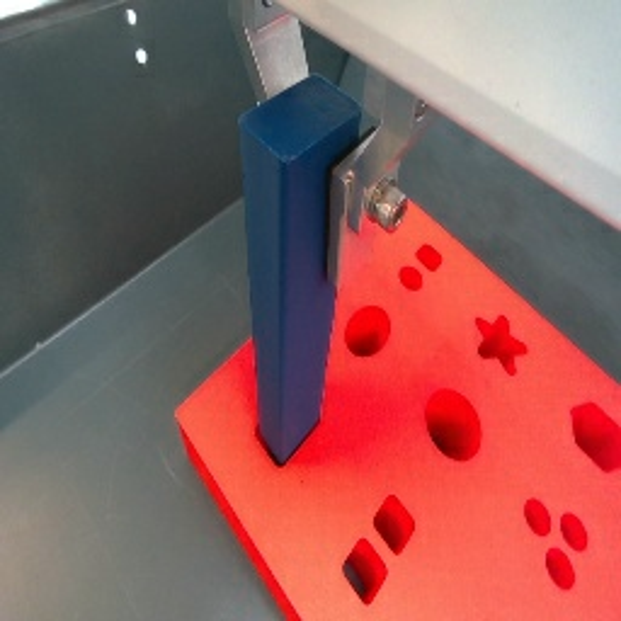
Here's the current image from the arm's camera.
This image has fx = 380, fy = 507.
From where the camera is, is the point at <360, 190> the more distant one compared to the point at <559, 517>? Answer yes or no.
no
What's the as-the-crow-flies distance from the point at <360, 190> to the point at <238, 435>? [centimeters] Leave out the unit.
14.0
Please compare the point at <238, 435> and the point at <83, 304> and say which is nearer to the camera.
point at <238, 435>
farther from camera: the point at <433, 544> or the point at <355, 187>?
point at <433, 544>
